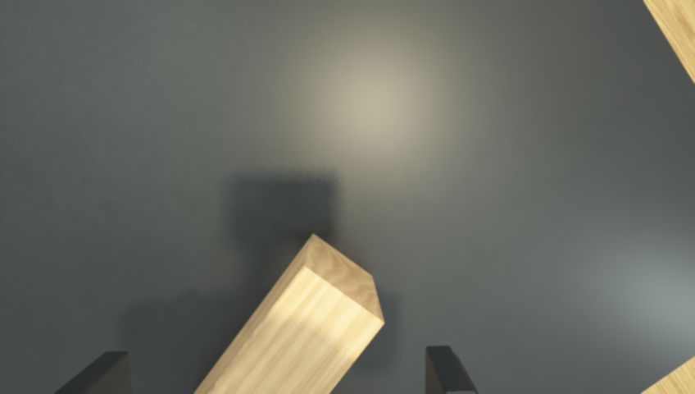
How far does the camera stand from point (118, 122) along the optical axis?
0.682ft

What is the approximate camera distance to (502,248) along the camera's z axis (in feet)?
0.726

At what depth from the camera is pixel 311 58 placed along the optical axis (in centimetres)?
20.6

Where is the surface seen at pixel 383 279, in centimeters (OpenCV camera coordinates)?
(2.1, 4.6, 22.2)

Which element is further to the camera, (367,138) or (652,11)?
(652,11)

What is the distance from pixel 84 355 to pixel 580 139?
30.2 centimetres

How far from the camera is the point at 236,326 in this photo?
223mm

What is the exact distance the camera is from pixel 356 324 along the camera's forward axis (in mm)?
160

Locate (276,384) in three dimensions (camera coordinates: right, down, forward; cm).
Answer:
(-2.9, 7.7, 16.3)

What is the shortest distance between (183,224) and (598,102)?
23.4 centimetres

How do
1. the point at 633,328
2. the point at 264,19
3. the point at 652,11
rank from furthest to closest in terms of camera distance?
1. the point at 652,11
2. the point at 633,328
3. the point at 264,19

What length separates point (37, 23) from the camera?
0.660 ft

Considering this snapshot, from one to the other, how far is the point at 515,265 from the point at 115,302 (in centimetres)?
22.5

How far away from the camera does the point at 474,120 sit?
0.212m

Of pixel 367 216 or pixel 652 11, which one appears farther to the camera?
pixel 652 11

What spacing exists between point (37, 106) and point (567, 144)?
0.283m

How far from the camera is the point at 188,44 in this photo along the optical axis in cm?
20.4
